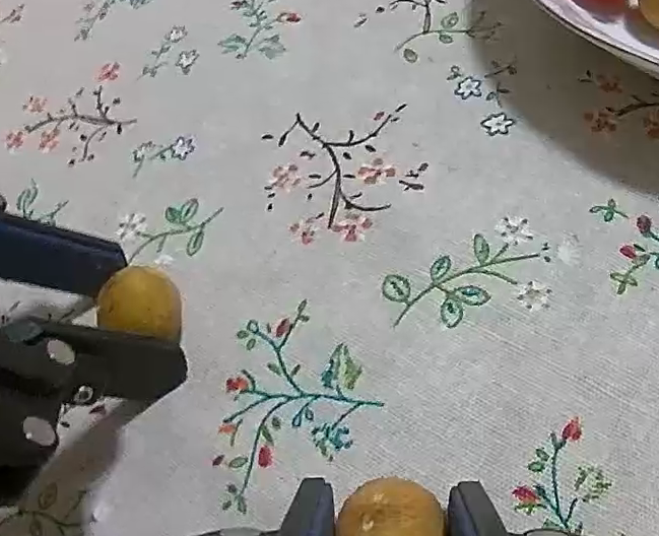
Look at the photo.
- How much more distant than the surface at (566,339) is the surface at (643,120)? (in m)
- 0.031 meters behind.
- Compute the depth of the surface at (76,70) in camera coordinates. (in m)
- I'd say 0.292 meters.
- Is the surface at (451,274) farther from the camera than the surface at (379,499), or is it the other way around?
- The surface at (451,274), I'd say.
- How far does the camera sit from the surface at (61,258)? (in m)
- Close to 0.197 meters.
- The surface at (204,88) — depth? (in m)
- The depth is 0.264 meters.
